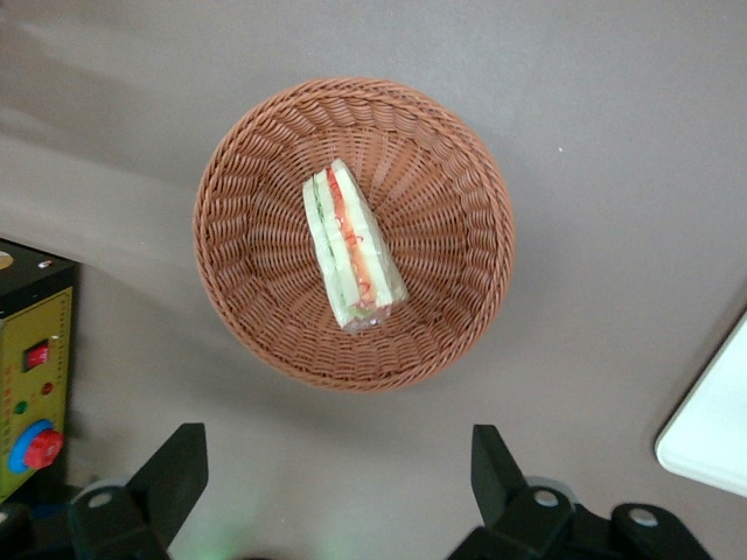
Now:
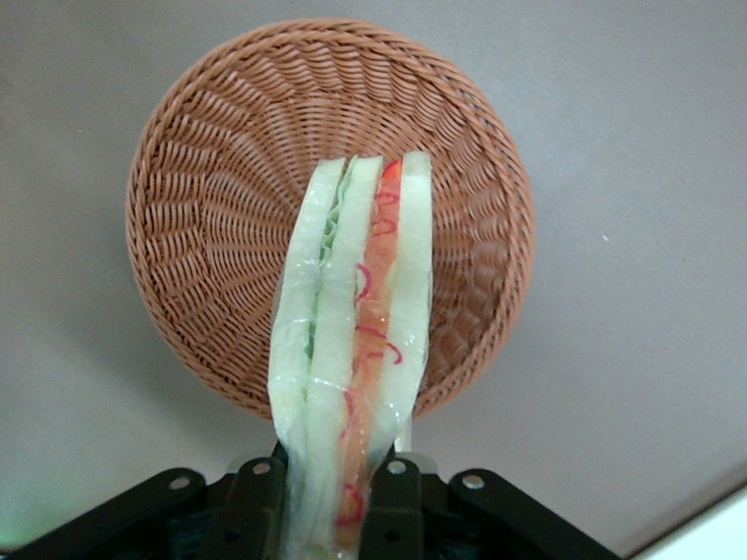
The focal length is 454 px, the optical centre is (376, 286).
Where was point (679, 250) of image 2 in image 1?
[622, 133]
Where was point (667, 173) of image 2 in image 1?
[586, 79]
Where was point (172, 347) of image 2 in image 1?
[276, 367]
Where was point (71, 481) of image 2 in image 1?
[242, 500]
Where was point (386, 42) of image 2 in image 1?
[336, 86]
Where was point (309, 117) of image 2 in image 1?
[301, 160]
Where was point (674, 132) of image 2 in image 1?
[577, 47]
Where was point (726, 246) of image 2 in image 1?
[658, 114]
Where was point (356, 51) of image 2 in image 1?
[316, 102]
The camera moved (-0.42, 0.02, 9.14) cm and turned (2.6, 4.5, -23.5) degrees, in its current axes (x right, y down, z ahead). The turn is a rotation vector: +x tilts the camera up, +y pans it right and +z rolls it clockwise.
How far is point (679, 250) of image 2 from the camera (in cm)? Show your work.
In image 1: (622, 133)
Lens distortion: small
Corrected for the turn = (622, 133) rotated by (-2.6, -4.5, 23.5) degrees = (610, 258)
Parallax in x = 610 - 679 = -69 px
Pixels from centre = 610 - 376 = 234 px
Depth = (focal length * move right - pixels from centre * move ahead) / parallax = (454 * (-0.42) - 234 * 9.14) / (-69) = (-190.68 - 2138.76) / (-69) = -2329.44 / (-69) = 33.8 cm
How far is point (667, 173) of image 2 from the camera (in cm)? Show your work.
In image 1: (586, 79)
Lens distortion: small
Corrected for the turn = (586, 79) rotated by (-2.6, -4.5, 23.5) degrees = (599, 198)
Parallax in x = 599 - 667 = -68 px
Pixels from centre = 599 - 376 = 223 px
Depth = (focal length * move right - pixels from centre * move ahead) / parallax = (454 * (-0.42) - 223 * 9.14) / (-68) = (-190.68 - 2038.22) / (-68) = -2228.9 / (-68) = 32.8 cm
